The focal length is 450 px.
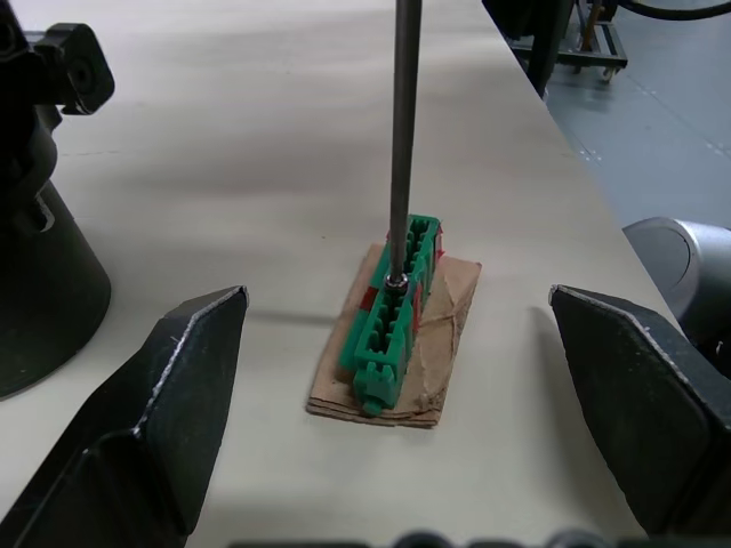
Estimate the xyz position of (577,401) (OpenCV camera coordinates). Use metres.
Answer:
(0.047, 0.028, 0.097)

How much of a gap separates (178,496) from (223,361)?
0.026m

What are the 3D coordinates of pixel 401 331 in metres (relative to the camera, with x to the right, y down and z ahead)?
(0.008, 0.013, 0.096)

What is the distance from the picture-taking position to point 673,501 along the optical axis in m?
0.063

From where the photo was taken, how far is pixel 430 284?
11.6 centimetres

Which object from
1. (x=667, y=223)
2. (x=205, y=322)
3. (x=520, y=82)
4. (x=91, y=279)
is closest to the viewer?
(x=205, y=322)

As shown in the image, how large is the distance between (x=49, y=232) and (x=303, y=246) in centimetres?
6.0

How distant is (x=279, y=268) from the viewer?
0.122 meters

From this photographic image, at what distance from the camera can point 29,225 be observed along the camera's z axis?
87mm

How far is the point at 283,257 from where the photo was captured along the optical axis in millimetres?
125

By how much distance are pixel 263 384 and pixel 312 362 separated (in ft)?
0.039

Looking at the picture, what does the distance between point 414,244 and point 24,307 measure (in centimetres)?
8.8

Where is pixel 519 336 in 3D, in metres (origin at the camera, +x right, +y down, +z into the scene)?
(0.037, 0.015, 0.108)

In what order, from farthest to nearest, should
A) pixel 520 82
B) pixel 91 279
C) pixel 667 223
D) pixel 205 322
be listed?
pixel 667 223, pixel 520 82, pixel 91 279, pixel 205 322

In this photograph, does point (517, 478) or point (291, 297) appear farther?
point (291, 297)

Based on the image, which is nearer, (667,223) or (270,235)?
(270,235)

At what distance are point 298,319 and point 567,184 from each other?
0.104 metres

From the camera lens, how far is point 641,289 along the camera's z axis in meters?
0.119

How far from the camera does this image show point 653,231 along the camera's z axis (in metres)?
0.308

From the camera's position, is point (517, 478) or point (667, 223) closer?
point (517, 478)

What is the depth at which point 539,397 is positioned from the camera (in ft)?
0.320

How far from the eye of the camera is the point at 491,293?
4.62 inches

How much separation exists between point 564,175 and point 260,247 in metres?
0.106
